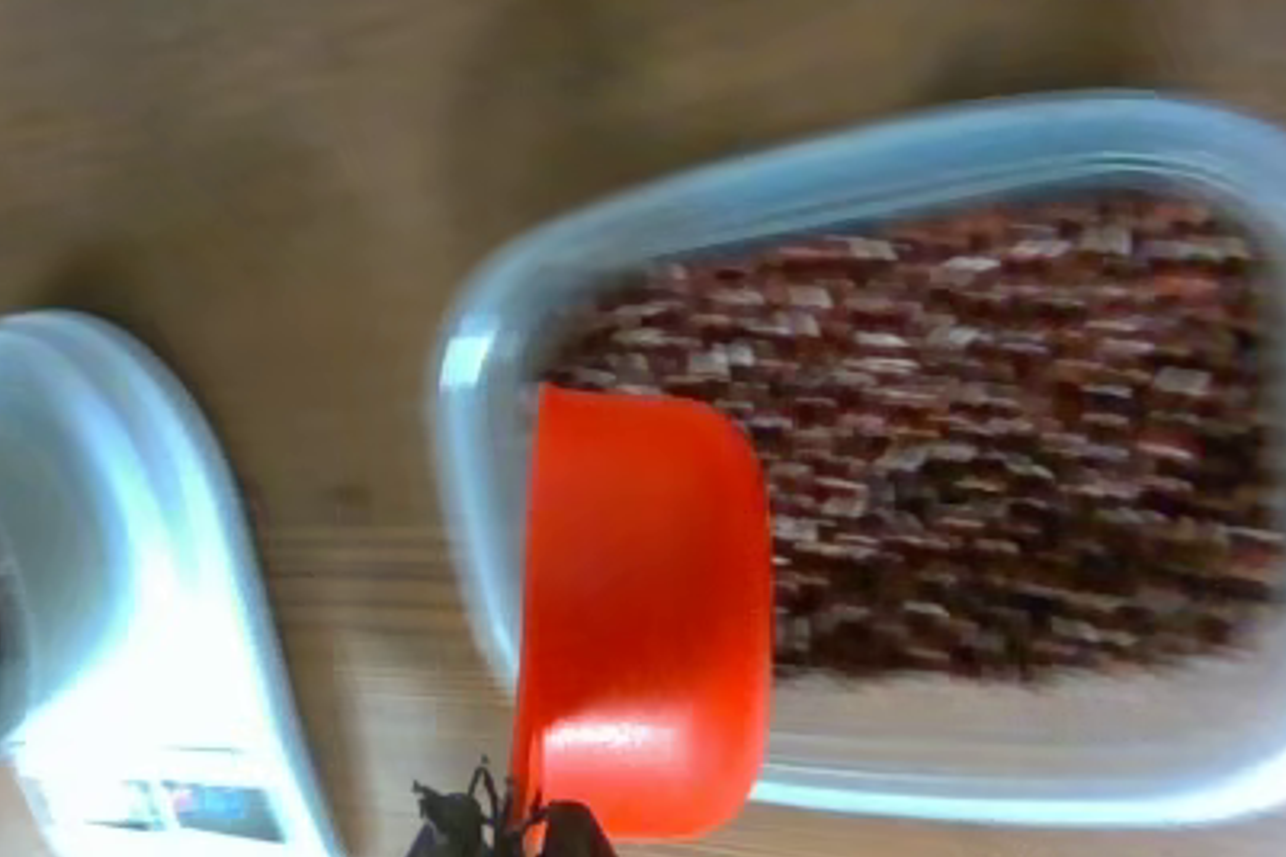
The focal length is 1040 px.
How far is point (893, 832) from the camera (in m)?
0.271
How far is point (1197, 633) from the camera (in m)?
0.184
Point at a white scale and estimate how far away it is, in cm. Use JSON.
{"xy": [158, 755], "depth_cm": 38.7}
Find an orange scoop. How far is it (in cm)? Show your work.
Pixel: (649, 553)
Endpoints: (525, 609), (771, 625)
Apparent size = sqrt((771 - 525)^2 + (625 - 609)^2) = 247 px
Actual size: about 2.6 cm
Distance = focal length * actual size / apparent size = 1040 * 2.6 / 247 = 10.9 cm
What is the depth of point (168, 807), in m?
0.397
